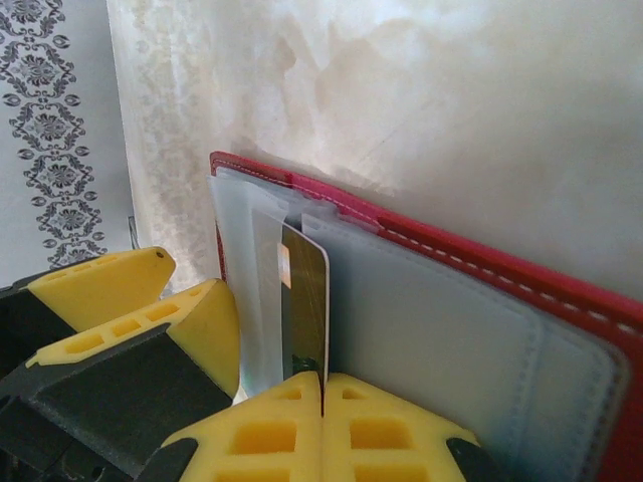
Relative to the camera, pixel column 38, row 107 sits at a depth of 17.0 inches.
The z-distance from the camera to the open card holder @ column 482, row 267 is 2.6 inches.
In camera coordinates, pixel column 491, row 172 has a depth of 2.4 inches.
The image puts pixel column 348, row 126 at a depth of 3.5 inches.
